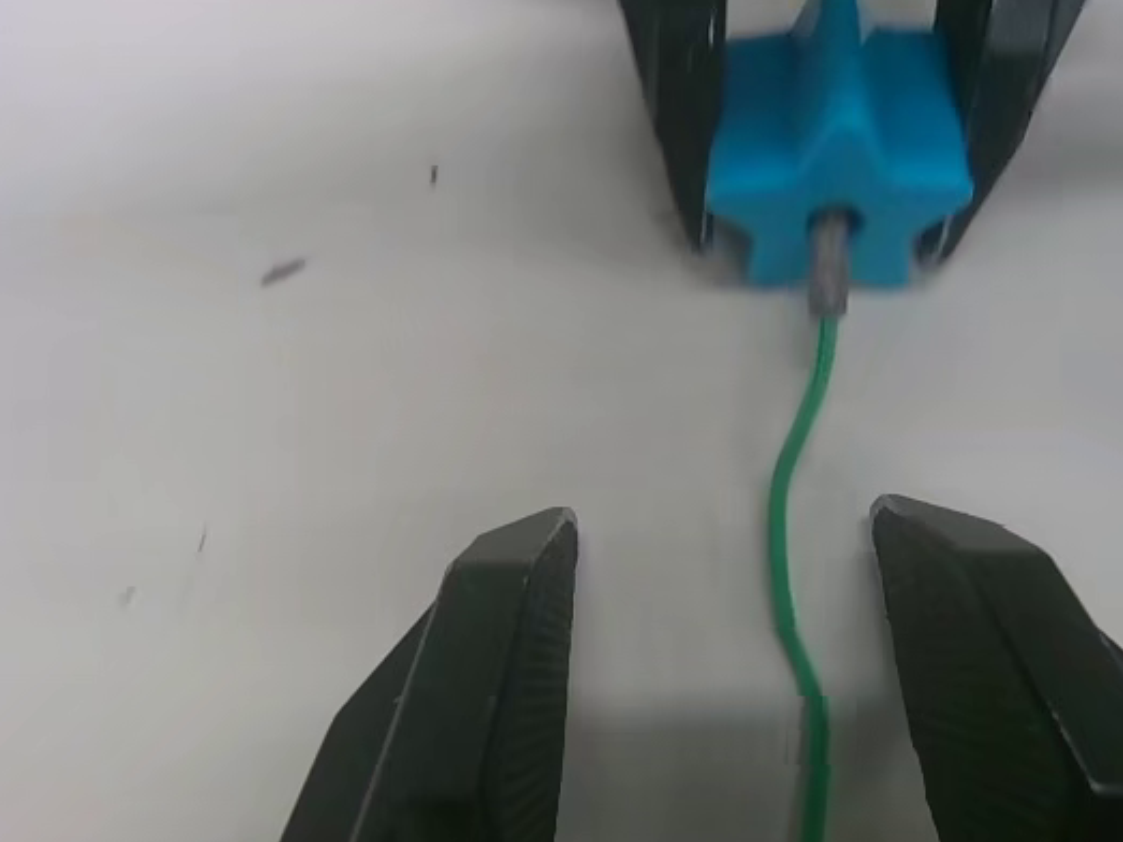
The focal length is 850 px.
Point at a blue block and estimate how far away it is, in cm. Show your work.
Position in the image: (838, 117)
Edges: (719, 124), (959, 128)
Apparent size = √((959 − 719)² + (128 − 124)²) = 240 px
Physical size ≈ 2.9 cm
Distance from the camera = focal length × physical size ÷ apparent size = 850 × 2.9 ÷ 240 = 10.3 cm
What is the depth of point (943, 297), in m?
0.120
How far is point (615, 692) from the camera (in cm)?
9.8
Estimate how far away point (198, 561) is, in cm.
11.1
